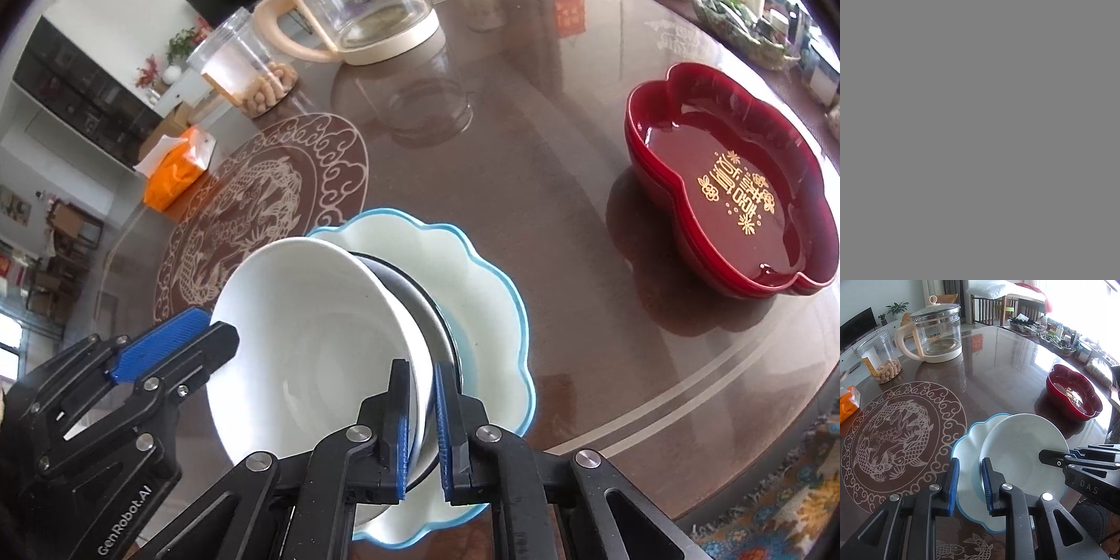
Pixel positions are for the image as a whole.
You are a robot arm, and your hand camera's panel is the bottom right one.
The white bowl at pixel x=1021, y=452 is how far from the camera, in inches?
About 6.1 in.
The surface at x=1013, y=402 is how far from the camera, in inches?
About 11.8 in.
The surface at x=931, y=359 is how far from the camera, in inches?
About 14.9 in.
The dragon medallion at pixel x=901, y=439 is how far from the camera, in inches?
About 9.5 in.
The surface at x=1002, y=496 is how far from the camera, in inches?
About 2.8 in.
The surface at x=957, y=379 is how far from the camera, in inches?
About 13.5 in.
